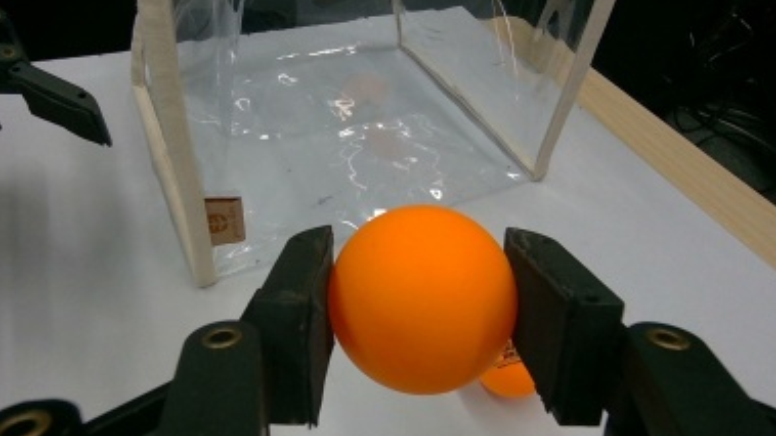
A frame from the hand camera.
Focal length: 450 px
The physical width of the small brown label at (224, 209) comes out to 1.6 centimeters.
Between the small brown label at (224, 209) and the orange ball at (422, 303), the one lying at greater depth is the small brown label.
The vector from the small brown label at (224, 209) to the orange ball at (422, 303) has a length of 17.5 centimeters.
